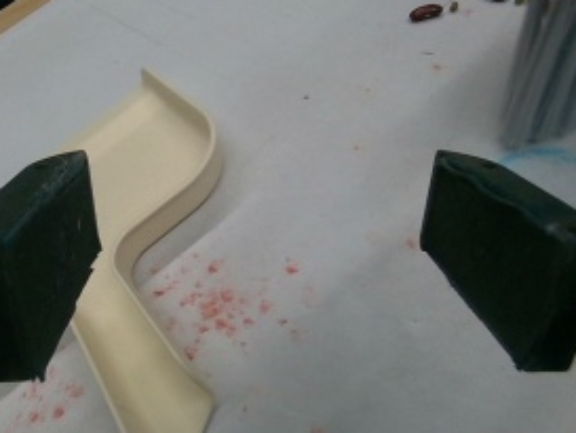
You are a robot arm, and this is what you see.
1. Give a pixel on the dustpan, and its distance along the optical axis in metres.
148,231, 0.19 m
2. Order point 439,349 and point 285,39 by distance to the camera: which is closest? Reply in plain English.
Point 439,349, by the look of it.
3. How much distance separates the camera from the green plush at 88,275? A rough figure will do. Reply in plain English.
There isn't a green plush in this view.
